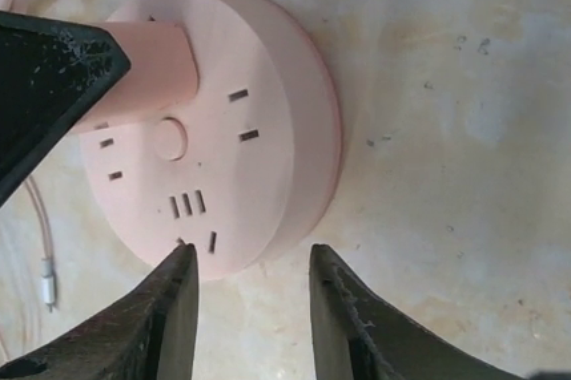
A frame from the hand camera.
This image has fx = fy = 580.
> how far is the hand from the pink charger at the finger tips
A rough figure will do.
Approximately 5 cm.
